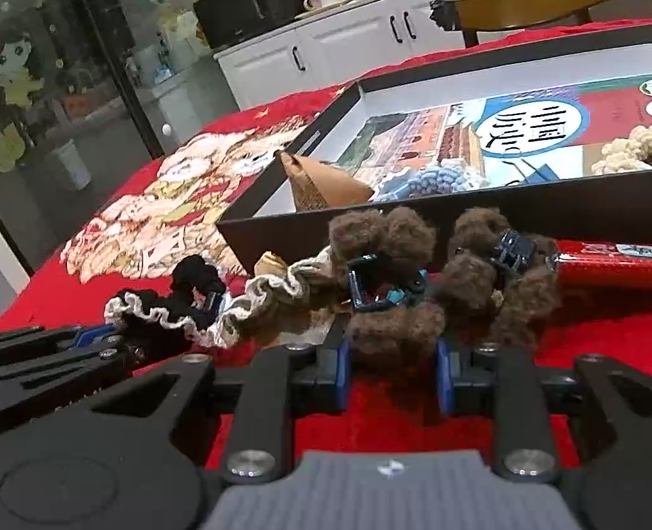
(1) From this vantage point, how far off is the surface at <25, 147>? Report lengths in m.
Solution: 1.45
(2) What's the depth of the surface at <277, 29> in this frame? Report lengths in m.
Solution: 2.00
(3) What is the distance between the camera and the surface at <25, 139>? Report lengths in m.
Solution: 1.46
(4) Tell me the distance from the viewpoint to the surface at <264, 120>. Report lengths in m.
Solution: 0.61
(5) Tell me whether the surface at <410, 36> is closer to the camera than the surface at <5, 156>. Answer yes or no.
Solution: No
